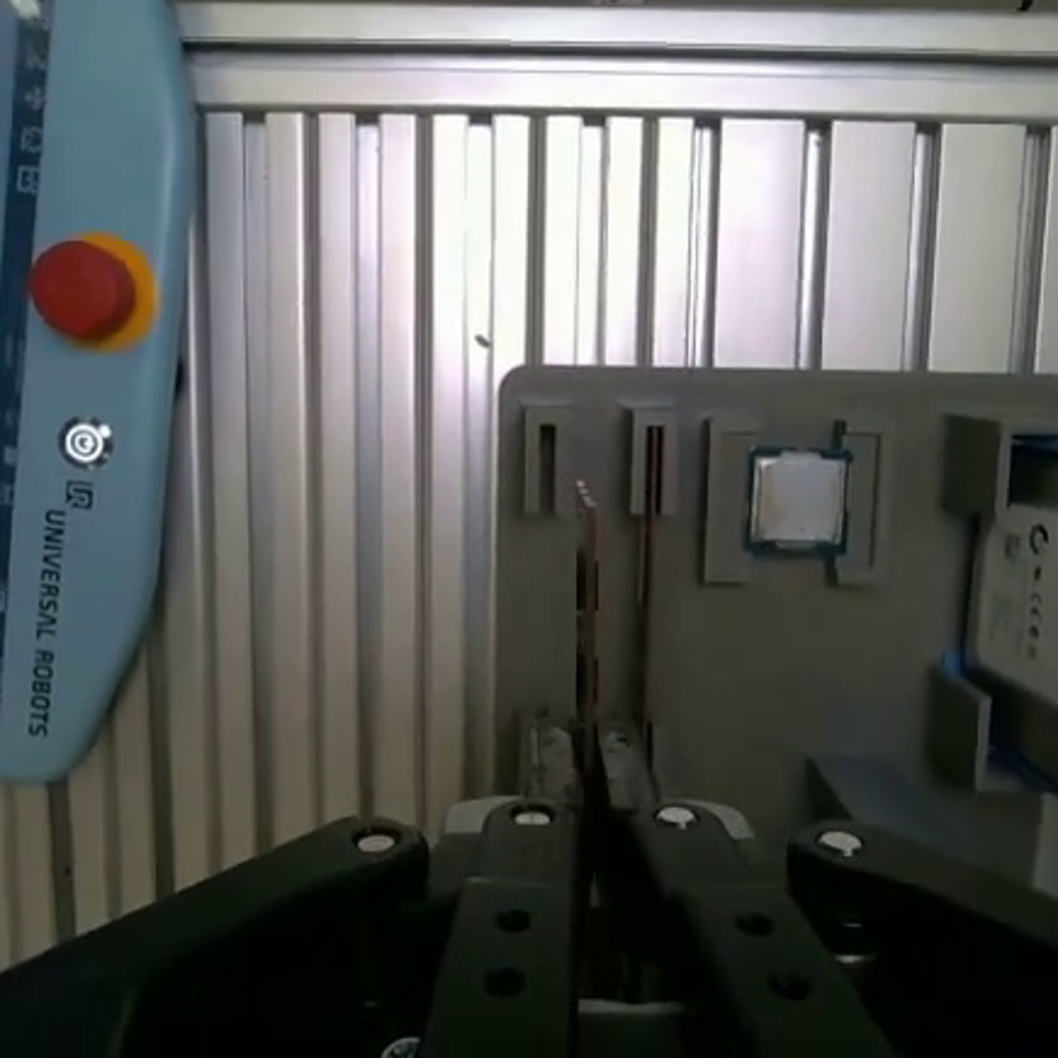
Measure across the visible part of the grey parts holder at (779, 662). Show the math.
True span: about 16.9 cm
Edge pixels: (779, 828), (786, 373)
Apparent span = sqrt((786 - 779)^2 + (828 - 373)^2) = 455 px
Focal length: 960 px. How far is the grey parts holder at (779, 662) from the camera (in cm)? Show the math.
Depth = focal length * true span / apparent span = 960 * 16.9 / 455 = 35.7 cm
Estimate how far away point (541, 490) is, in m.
0.33
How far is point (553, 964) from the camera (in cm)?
8.2
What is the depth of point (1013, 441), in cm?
31.6
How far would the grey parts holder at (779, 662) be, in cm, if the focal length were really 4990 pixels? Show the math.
Depth = focal length * true span / apparent span = 4990 * 16.9 / 455 = 185.3 cm
